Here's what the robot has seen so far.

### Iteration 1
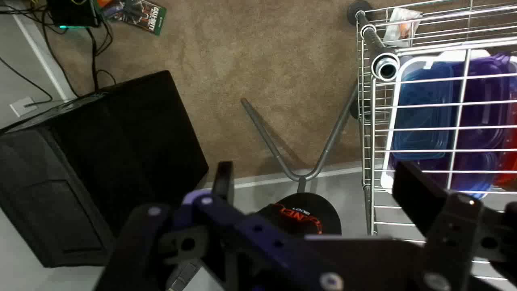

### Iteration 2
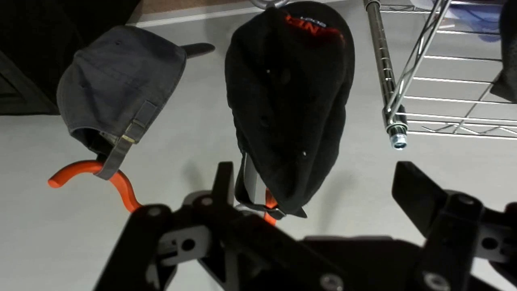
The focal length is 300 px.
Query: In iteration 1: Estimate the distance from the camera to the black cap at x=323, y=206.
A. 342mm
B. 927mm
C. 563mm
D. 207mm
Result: C
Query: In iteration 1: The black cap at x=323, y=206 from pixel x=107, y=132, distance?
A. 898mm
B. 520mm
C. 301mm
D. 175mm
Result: A
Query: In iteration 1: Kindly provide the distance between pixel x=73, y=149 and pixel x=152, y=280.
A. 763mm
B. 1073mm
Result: B
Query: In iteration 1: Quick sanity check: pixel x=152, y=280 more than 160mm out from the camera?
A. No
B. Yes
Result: A
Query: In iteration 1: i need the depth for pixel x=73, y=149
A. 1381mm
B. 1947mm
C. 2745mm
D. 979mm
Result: D
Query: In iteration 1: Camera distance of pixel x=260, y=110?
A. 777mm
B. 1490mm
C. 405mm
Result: B
